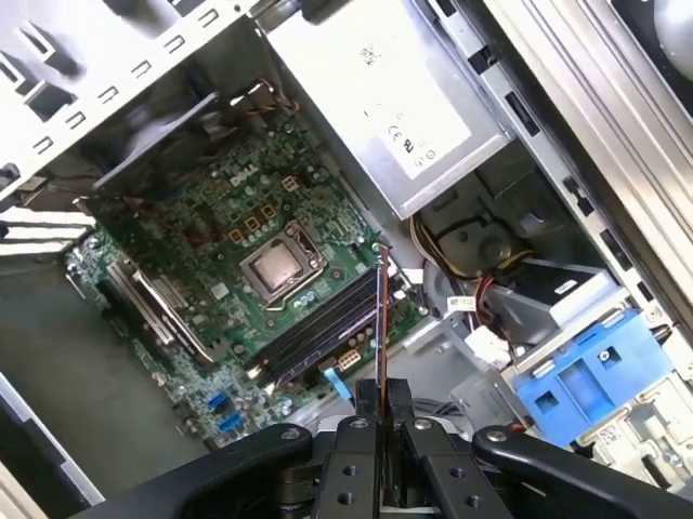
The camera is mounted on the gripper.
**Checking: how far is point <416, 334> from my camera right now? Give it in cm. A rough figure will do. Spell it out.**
Forty centimetres.

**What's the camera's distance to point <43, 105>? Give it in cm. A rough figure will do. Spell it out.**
Thirty-six centimetres.

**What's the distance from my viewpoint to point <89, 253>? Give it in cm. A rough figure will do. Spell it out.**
Thirty-nine centimetres.

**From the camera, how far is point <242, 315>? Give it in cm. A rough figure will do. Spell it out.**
Thirty-nine centimetres.

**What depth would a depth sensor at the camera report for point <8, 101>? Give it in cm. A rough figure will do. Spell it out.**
Thirty-eight centimetres.

